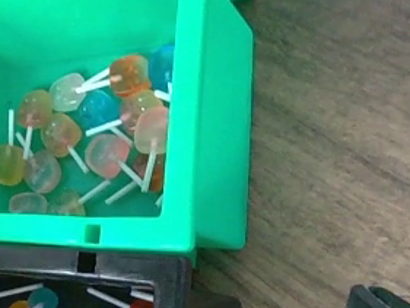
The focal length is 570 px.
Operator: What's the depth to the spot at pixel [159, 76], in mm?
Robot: 279 mm
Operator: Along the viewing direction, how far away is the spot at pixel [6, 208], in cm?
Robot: 30.3 cm
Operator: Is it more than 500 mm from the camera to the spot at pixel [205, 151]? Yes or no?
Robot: No
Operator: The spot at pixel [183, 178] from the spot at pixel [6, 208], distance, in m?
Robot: 0.160 m
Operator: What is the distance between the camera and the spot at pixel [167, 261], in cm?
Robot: 17.5 cm
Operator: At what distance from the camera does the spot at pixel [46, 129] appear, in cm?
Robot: 30.0 cm
